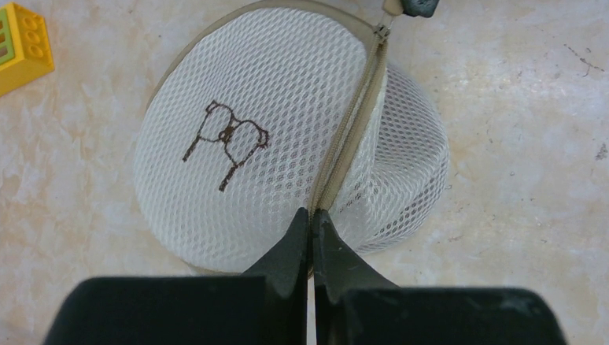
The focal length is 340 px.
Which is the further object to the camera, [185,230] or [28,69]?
[28,69]

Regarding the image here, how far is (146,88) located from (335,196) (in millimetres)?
271

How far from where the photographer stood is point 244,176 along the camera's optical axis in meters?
0.179

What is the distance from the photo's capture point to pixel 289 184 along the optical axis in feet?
0.535

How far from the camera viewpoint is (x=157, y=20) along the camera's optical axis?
34.0 cm

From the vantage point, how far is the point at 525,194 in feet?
0.800

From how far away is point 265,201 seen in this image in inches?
6.66

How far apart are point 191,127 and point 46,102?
0.902 feet

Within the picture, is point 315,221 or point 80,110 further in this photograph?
point 80,110

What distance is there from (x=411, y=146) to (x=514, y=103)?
0.126 metres

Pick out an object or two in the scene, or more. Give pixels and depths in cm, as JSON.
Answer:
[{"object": "laundry bag", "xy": [289, 134], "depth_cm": 16.9}, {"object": "tan zipper", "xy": [352, 127], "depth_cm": 14.9}]

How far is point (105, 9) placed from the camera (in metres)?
0.358

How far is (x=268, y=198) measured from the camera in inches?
6.63

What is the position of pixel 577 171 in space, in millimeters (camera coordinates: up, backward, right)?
(1, -236, 196)

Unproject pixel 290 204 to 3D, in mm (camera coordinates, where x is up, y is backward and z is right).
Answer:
(-15, -161, -6)

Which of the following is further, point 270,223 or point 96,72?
point 96,72

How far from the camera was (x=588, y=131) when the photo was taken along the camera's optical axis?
23.6 cm

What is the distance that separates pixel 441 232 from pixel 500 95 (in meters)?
0.113
